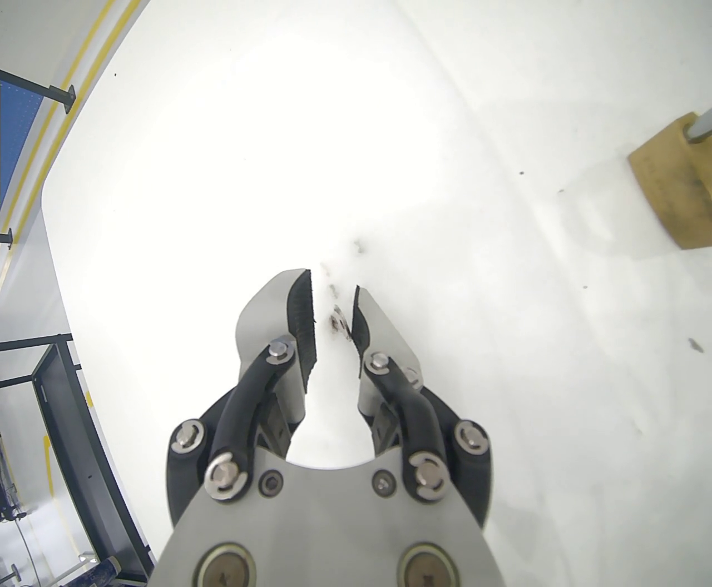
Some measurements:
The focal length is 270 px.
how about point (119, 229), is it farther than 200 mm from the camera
Yes

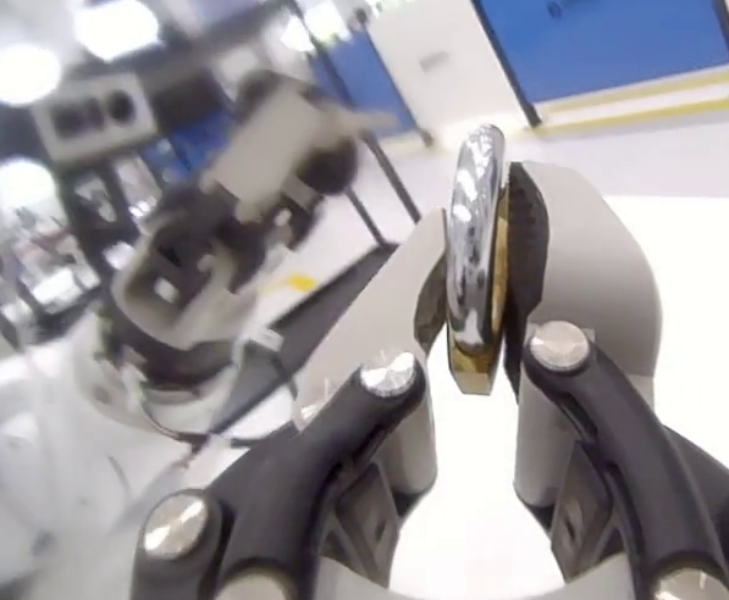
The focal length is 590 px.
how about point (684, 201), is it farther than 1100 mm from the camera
No

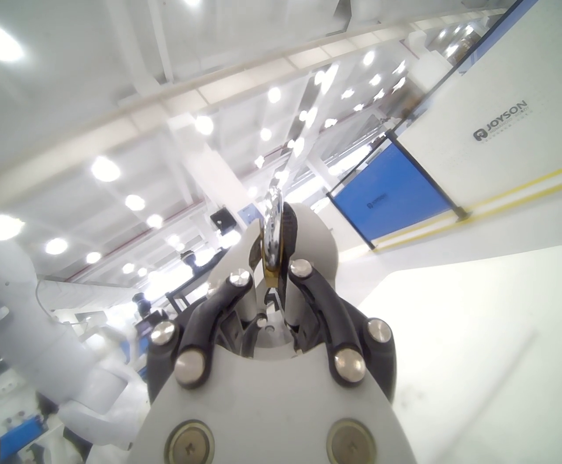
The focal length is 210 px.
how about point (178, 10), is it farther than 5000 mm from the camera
No

